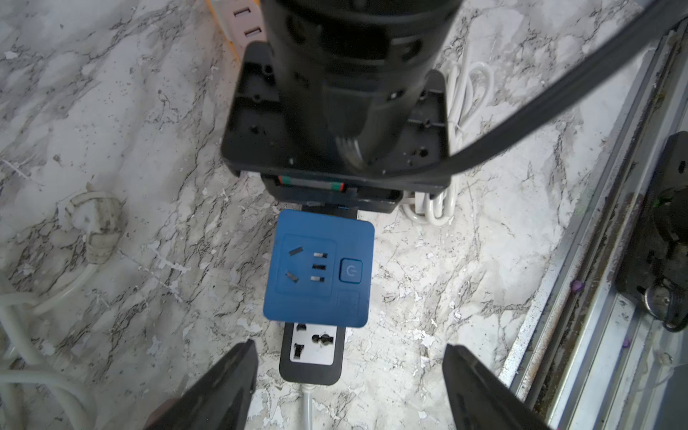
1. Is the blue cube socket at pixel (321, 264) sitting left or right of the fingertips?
From what I can see, left.
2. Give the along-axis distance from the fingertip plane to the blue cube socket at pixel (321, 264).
Roughly 5.0 cm.
